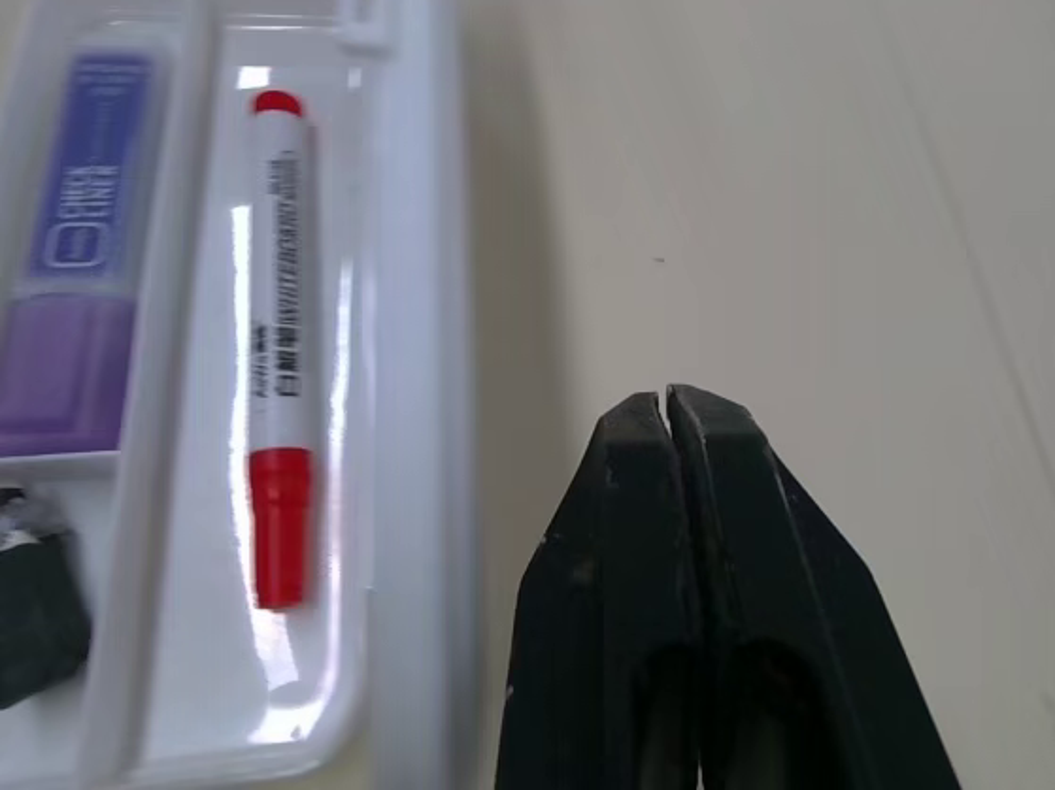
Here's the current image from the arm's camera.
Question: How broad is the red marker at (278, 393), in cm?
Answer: 1.2 centimetres wide.

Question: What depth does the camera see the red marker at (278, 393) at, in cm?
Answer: About 16.4 centimetres.

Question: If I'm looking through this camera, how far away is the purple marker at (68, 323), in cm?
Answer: It's roughly 15.9 centimetres from the lens.

